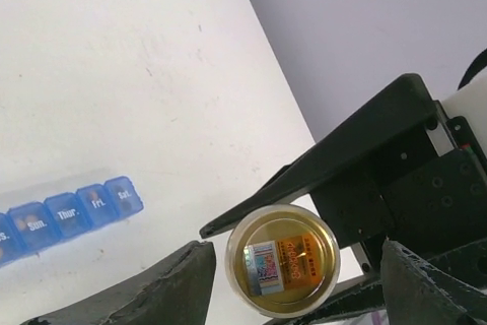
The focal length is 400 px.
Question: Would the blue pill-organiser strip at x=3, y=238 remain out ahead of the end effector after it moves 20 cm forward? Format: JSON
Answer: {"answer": false}

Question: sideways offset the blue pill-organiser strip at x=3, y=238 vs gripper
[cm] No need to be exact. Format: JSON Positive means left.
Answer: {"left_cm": 23}

